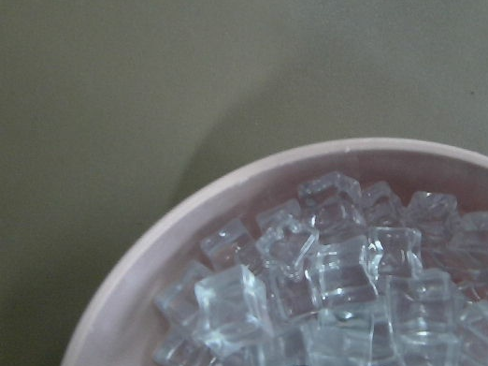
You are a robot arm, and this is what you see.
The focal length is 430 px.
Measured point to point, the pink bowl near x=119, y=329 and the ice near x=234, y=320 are 4.1cm apart.
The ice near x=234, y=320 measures 2.9cm across.
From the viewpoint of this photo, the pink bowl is 15.7cm away.
